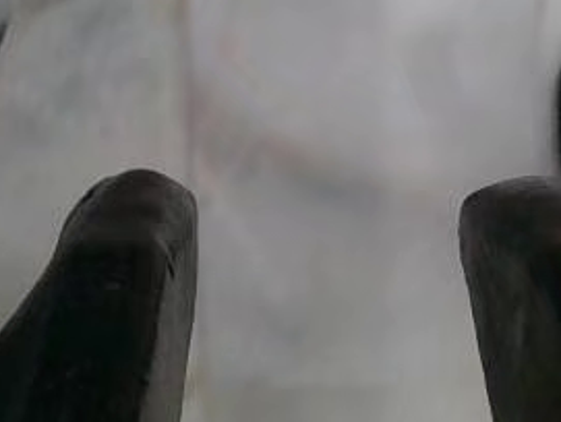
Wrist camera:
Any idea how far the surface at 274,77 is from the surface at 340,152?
7.6cm
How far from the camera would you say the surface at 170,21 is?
64.2cm
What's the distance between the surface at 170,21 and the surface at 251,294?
22.5cm
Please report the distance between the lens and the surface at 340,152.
64.2cm
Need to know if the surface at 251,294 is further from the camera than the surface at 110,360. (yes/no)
yes
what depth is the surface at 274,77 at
63.9cm
